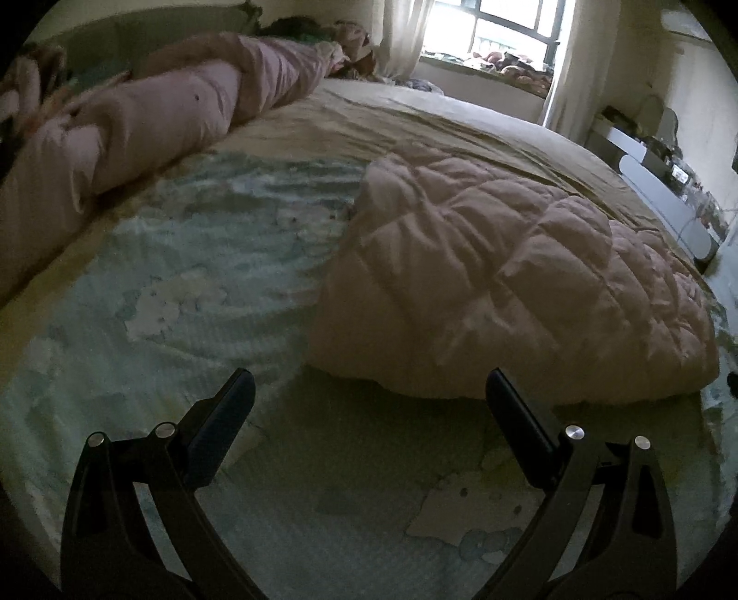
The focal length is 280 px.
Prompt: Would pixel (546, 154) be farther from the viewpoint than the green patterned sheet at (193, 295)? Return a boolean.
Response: True

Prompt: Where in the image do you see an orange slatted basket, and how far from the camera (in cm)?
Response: Orange slatted basket not visible.

